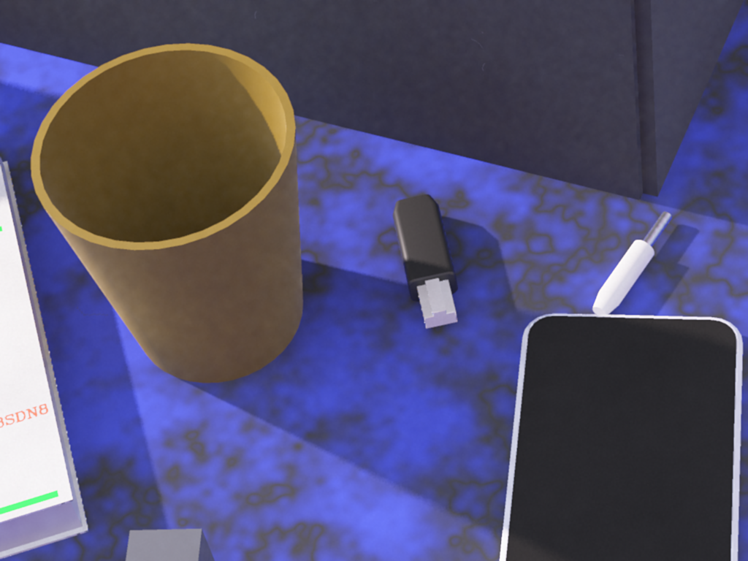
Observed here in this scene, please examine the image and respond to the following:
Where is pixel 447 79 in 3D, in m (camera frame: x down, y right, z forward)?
(-0.075, 0.027, 0.747)

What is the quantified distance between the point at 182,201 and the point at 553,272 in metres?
0.14

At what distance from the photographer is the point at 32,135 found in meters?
0.82

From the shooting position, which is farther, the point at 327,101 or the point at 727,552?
the point at 327,101

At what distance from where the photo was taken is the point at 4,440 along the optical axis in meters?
0.70

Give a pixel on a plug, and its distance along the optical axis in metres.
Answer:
[629,269], 0.729 metres

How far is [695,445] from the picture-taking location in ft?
2.23

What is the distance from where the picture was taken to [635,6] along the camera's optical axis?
0.68 meters

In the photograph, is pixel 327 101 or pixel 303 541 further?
pixel 327 101

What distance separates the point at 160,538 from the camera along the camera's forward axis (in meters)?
0.67

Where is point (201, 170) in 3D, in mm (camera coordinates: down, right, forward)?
(-40, -63, 739)

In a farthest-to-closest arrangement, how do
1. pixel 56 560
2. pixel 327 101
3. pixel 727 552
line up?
pixel 327 101 > pixel 56 560 > pixel 727 552

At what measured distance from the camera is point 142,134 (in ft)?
2.37

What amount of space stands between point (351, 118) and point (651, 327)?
15.6cm

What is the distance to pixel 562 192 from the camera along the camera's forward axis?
0.77 m

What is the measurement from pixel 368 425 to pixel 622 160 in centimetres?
13.7

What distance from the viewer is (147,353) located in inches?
29.00

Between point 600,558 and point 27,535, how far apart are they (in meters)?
0.20
